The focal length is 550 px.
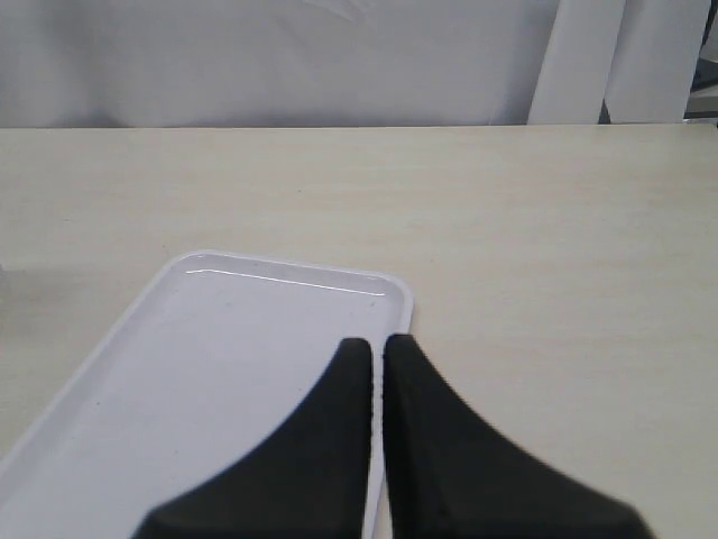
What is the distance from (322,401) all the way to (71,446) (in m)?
0.288

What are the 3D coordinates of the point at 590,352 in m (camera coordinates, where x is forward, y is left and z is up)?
(0.387, -0.162, -0.073)

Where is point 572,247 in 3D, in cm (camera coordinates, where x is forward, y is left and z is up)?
(49.3, -19.1, -0.1)

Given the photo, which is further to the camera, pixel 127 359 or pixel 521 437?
pixel 127 359

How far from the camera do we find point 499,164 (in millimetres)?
629

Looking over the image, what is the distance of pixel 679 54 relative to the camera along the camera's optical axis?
68.5 cm

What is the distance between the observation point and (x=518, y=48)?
690 mm

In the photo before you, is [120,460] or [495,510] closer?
[495,510]

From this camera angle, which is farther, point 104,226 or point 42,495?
point 104,226

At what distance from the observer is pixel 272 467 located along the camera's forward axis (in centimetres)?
6.7

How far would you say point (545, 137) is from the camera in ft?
2.290

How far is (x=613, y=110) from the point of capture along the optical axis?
72.7cm

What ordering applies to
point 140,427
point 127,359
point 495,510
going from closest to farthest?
point 495,510
point 140,427
point 127,359

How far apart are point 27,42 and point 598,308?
64.6 centimetres

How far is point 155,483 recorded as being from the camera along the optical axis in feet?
0.974

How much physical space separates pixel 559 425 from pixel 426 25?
0.493 m

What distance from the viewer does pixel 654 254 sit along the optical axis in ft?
1.602

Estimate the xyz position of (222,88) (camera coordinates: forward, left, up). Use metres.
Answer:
(0.679, 0.165, 0.194)

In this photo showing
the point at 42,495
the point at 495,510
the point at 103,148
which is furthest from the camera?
the point at 103,148

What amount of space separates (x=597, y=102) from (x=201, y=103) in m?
0.503

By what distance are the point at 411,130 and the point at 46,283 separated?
44.8 centimetres

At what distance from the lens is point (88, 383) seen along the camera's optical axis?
1.128ft

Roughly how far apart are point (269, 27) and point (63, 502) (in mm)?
526
